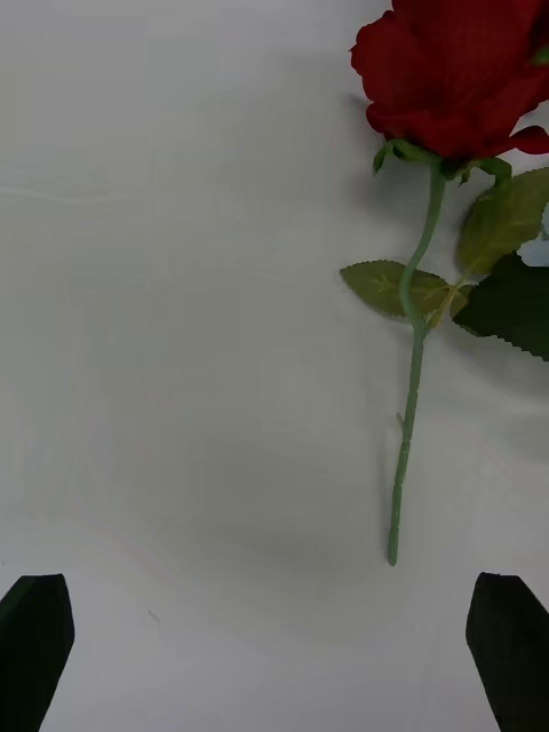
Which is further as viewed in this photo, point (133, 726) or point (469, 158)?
point (133, 726)

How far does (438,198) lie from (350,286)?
0.226 feet

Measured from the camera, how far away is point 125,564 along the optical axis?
0.915 ft

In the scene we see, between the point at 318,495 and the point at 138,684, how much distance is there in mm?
181

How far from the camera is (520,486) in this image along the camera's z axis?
11.96 inches

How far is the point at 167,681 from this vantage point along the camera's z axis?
0.305 meters

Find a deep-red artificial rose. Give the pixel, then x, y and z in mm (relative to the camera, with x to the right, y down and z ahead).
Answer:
[452,69], at (69, -114, 170)

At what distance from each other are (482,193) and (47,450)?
0.286m

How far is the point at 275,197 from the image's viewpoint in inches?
9.37

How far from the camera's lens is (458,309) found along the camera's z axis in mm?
246

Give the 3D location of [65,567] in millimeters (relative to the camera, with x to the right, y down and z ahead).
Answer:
(-127, 125, 274)

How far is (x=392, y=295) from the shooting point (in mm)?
250

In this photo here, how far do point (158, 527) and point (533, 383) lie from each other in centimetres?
25.4

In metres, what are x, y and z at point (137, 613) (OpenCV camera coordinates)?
(-0.087, 0.161, 0.289)

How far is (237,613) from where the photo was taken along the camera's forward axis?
298 millimetres

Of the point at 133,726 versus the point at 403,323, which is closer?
the point at 403,323

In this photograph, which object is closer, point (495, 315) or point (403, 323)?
point (495, 315)

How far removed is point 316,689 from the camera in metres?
0.323
